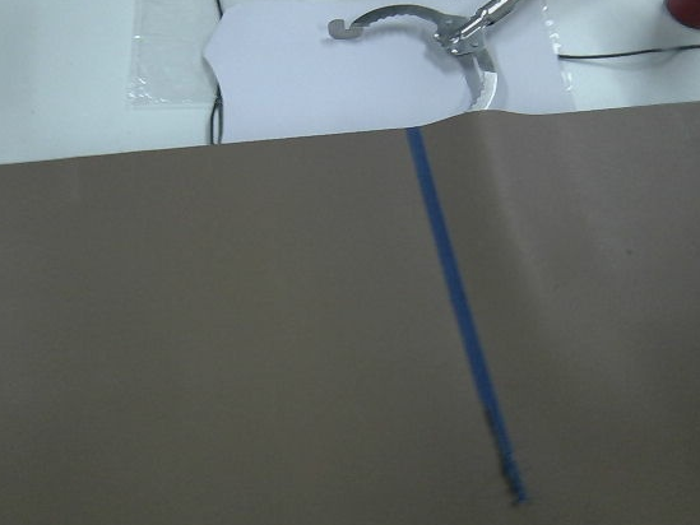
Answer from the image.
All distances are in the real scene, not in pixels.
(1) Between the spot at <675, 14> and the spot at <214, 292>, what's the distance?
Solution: 560 millimetres
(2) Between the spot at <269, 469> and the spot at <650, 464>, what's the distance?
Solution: 219 millimetres
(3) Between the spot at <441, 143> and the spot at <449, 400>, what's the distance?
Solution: 184 millimetres
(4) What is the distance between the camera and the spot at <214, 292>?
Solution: 368 millimetres
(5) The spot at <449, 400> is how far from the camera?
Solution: 348 millimetres
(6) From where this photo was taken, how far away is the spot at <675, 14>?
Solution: 617 millimetres
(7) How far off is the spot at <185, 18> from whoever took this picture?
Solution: 558 millimetres
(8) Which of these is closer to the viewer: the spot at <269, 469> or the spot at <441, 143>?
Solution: the spot at <269, 469>
